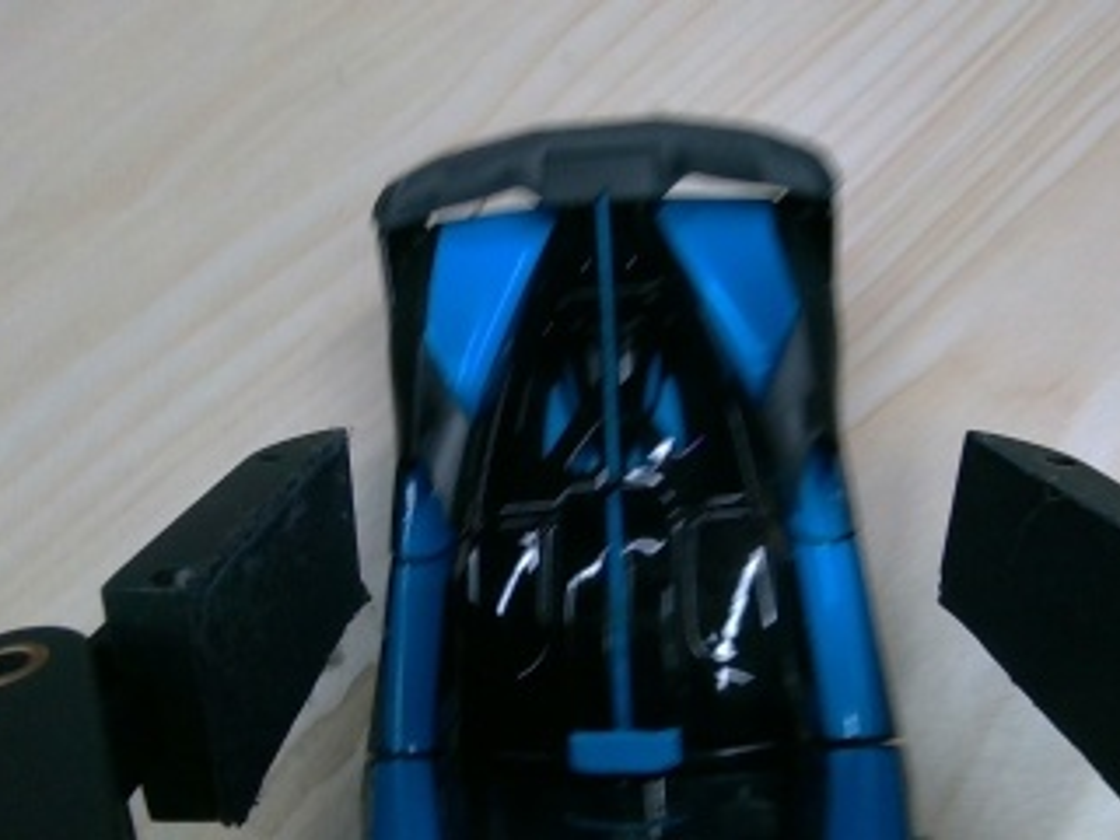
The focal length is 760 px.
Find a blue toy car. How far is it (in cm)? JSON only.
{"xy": [631, 677], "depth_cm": 7.8}
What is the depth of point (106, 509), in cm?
13.7
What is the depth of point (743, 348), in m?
0.087
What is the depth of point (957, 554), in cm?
9.2
